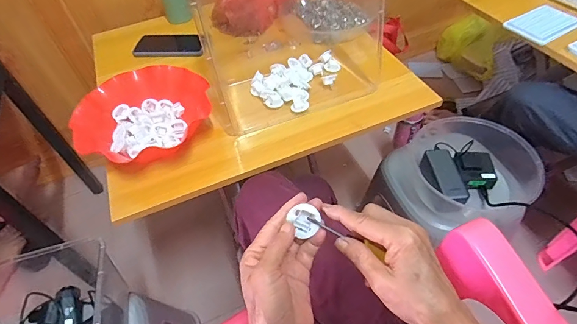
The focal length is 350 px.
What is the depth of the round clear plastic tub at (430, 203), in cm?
74.2
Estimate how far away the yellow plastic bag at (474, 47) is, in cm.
137.0
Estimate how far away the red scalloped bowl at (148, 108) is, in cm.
61.5
